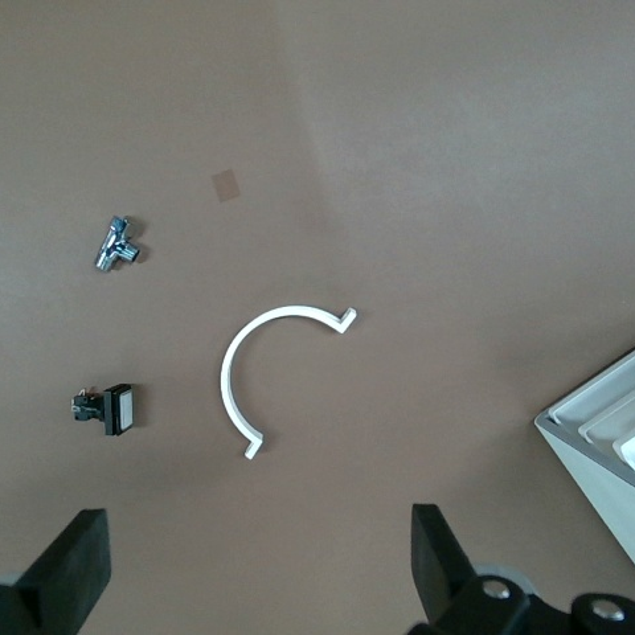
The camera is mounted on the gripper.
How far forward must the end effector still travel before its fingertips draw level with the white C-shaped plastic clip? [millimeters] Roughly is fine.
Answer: 396 mm.
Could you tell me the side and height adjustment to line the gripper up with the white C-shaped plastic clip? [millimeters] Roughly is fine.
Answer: 0 mm to the right, 40 mm up.
